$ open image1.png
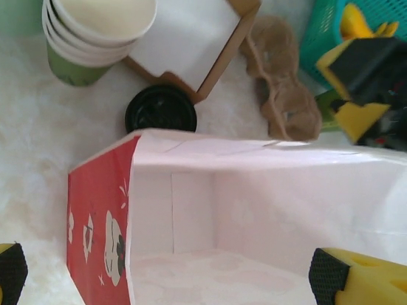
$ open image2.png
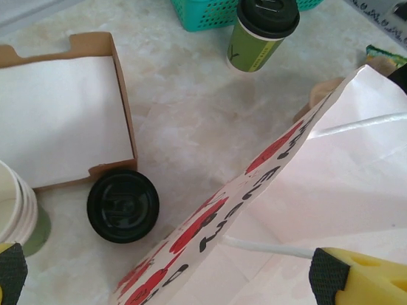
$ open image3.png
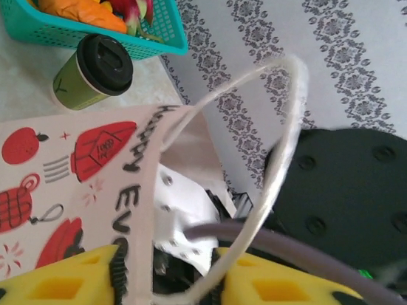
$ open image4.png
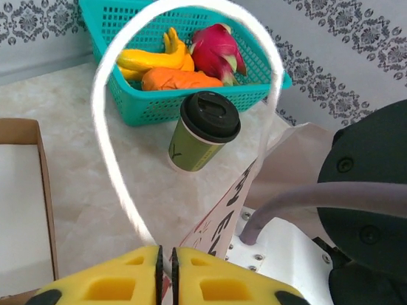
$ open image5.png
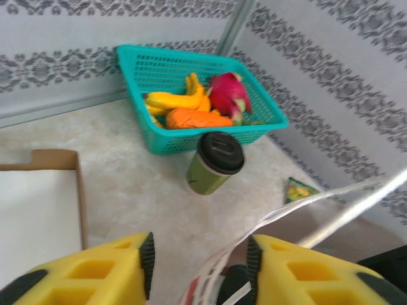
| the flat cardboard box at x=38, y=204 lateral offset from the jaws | left by 0.234 m |
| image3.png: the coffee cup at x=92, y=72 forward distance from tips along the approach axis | 0.311 m |
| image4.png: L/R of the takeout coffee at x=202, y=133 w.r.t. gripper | right |
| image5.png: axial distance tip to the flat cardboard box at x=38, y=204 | 0.219 m |
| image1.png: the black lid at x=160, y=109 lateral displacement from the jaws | left by 0.010 m |
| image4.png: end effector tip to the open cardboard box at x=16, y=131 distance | 0.347 m |
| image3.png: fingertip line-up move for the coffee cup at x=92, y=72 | left by 0.098 m, up by 0.003 m |
